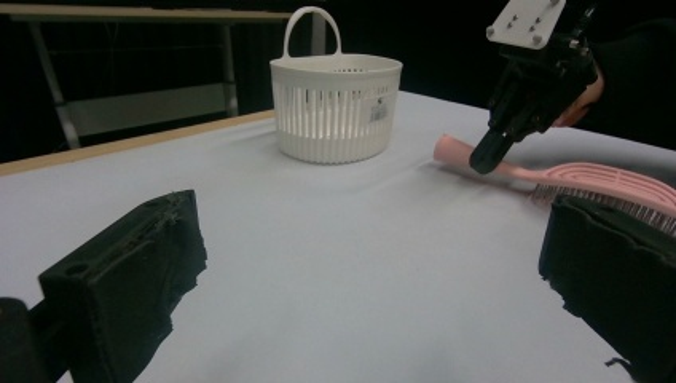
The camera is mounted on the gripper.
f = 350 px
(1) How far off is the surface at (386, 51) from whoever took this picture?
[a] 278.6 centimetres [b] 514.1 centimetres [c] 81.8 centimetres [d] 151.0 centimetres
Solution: d
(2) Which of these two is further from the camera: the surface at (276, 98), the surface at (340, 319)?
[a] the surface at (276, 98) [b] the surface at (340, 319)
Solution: a
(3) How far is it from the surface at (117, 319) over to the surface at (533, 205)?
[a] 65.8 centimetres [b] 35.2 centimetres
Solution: b
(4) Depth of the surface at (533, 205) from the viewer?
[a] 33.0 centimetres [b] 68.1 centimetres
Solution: a
